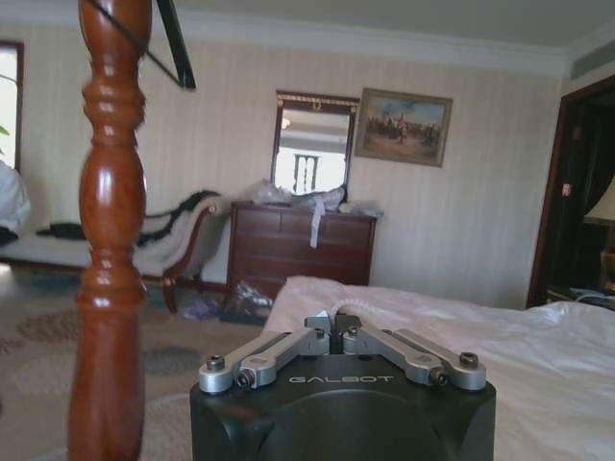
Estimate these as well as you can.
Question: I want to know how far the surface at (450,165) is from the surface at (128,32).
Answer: 339 cm

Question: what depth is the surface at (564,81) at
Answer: 334 cm

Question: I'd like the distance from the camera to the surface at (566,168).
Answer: 329 cm

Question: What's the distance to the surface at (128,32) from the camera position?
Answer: 44 cm

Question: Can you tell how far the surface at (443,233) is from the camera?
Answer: 351 cm

